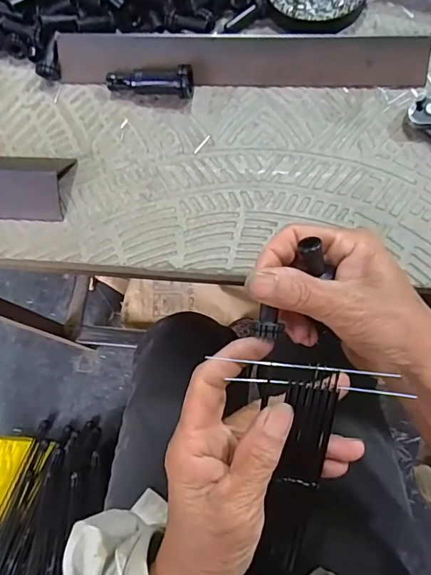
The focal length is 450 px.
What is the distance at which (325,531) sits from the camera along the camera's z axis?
40.5 cm

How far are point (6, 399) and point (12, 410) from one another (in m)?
0.034

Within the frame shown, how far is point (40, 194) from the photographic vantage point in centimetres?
31.6

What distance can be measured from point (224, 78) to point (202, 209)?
0.114 metres

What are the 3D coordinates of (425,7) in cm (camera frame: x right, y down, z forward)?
(17.6, -23.5, 36.0)

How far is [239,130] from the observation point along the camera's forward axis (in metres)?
0.337

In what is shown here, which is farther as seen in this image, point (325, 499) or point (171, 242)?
point (325, 499)

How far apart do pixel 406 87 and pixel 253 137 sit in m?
0.126

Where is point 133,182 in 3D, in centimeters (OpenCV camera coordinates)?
(-6.0, -7.7, 33.2)

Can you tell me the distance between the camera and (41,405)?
1110 millimetres

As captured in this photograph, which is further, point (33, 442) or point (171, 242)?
point (33, 442)

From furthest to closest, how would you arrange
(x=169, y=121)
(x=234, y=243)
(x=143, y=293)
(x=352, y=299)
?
(x=143, y=293)
(x=169, y=121)
(x=234, y=243)
(x=352, y=299)

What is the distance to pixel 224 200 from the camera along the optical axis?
1.053 ft

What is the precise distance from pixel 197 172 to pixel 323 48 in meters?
0.135

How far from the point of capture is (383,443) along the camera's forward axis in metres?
0.422

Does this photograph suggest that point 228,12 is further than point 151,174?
Yes

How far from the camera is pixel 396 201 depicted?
310 millimetres

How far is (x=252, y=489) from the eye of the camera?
0.220 metres

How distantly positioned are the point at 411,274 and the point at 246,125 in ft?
0.531

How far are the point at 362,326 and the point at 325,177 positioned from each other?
139 millimetres

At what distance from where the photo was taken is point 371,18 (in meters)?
0.358

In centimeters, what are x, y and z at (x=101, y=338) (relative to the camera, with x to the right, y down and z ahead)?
(-24.9, 11.0, 100.9)

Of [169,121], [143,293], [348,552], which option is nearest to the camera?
[169,121]
